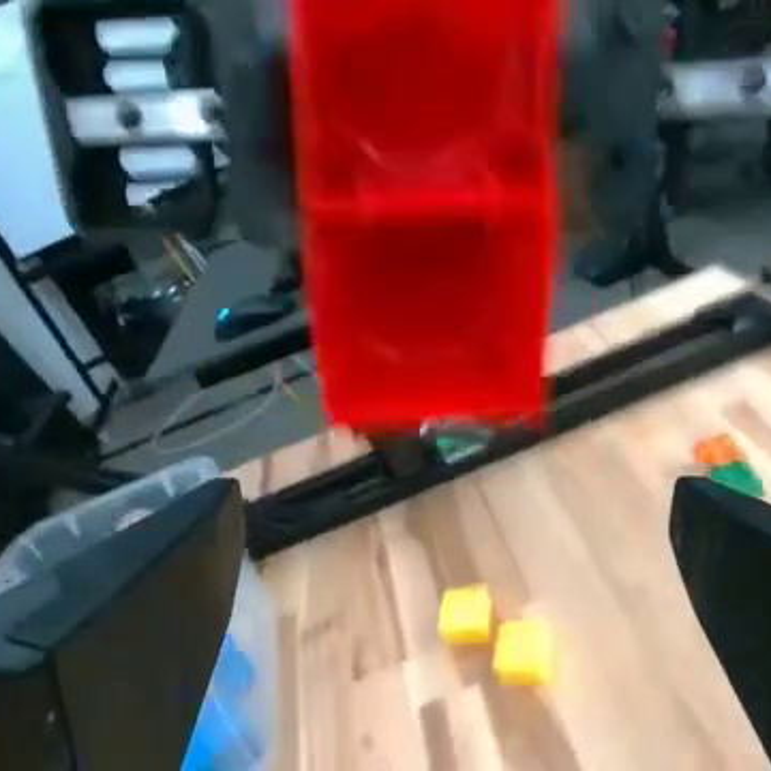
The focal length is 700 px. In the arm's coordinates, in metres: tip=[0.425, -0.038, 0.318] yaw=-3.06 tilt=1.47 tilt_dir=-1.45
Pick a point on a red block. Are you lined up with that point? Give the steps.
Red block: at (425, 215)
Going straight down, the gripper lands at: (465, 504)
Error right in the picture ≈ 0.009 m (as if seen from straight overhead; perspective puts the point's pixel left of the landing spot)
Error up in the picture ≈ 0.002 m
Picture right, in the arm's axes = (cos(yaw), sin(yaw)) = (cos(-3.06), sin(-3.06)) = (-0.997, -0.082)
Picture up, in the arm's axes = (-sin(yaw), cos(yaw)) = (0.082, -0.997)
Move = error right * picture right + error up * picture up = 0.009 * (-0.997, -0.082) + 0.002 * (0.082, -0.997) = (-0.009, -0.003) m
Goal = tip + move = (0.425, -0.038) + (-0.009, -0.003) = (0.416, -0.041) m
Length of the move = sqrt((-0.009)^2 + (-0.003)^2) = 0.009 m
Lined up (within 0.02 m)? 0.009 < 0.02, so yes
